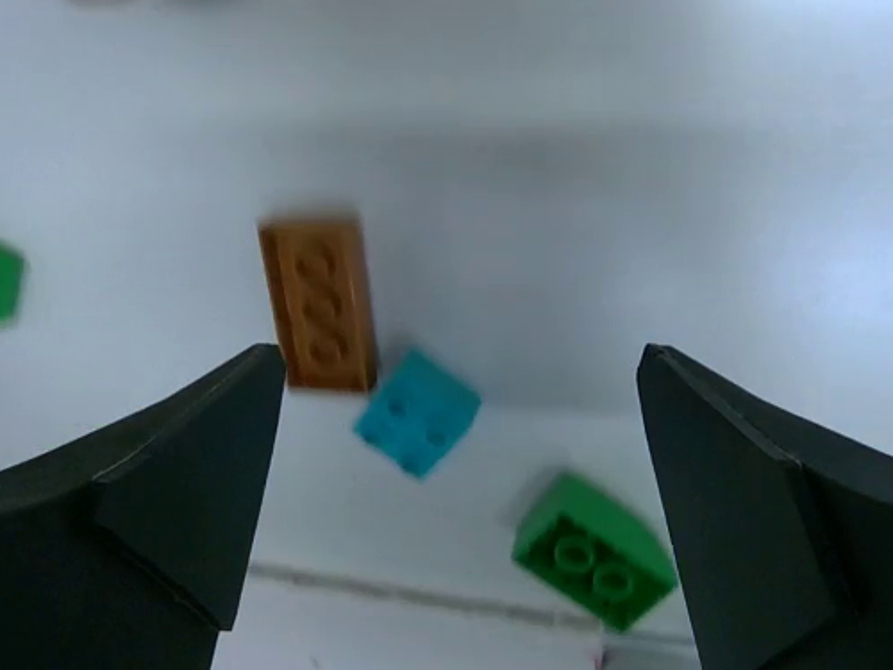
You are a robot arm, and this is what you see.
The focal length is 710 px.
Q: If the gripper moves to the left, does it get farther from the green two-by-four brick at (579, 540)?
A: Yes
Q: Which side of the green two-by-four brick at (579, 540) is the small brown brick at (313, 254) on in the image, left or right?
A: Left
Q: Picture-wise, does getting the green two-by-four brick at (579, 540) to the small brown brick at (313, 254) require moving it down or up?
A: Up
